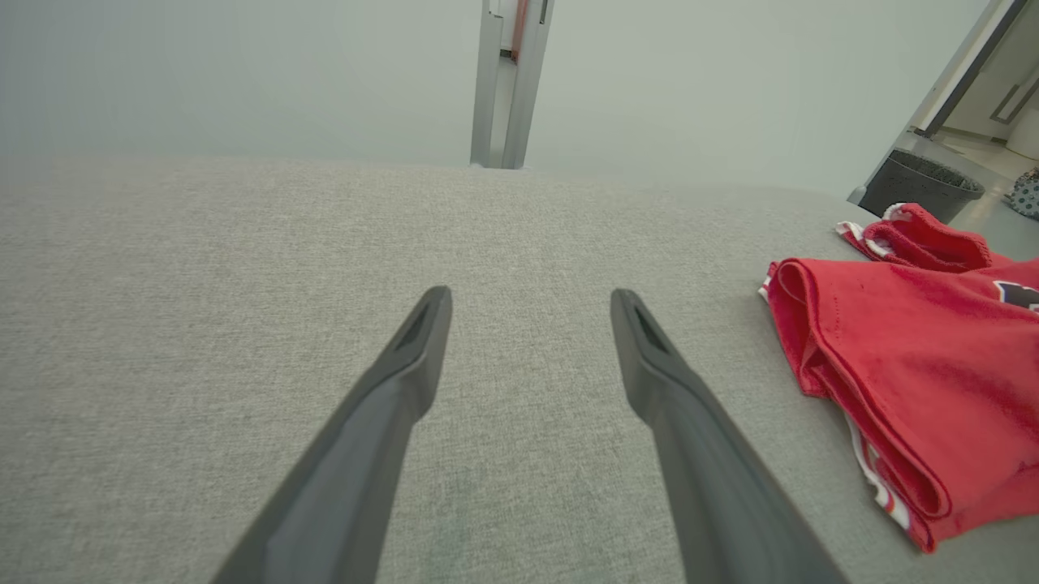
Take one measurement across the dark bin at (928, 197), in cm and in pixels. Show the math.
Physical span ≈ 21.9 cm
Endpoints: (876, 174), (958, 211)
Apparent span = √((958 - 876)² + (211 - 174)²) = 90 px
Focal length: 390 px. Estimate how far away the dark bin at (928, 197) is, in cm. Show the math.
Depth = focal length × physical span / apparent span = 390 × 21.9 / 90 = 94.9 cm
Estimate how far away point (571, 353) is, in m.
0.209
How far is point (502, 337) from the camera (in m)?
0.210
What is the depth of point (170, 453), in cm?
14.1
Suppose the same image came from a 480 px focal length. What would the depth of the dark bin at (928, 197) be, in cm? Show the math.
Depth = focal length × physical span / apparent span = 480 × 21.9 / 90 = 116.8 cm
